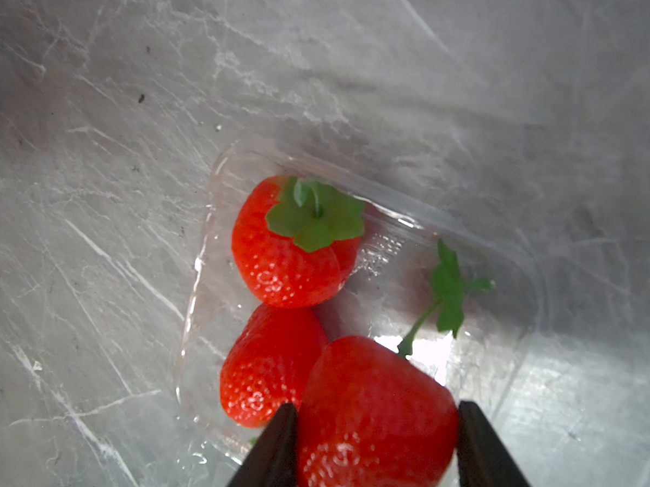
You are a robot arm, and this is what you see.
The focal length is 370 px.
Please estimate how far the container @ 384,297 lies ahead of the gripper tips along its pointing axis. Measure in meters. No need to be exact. 0.04 meters.
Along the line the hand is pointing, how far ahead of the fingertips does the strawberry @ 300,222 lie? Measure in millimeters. 30 millimeters.
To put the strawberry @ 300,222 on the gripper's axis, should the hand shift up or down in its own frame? Up.
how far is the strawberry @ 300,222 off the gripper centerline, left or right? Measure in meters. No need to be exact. 0.02 meters to the left.
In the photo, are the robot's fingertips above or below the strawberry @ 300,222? Below.
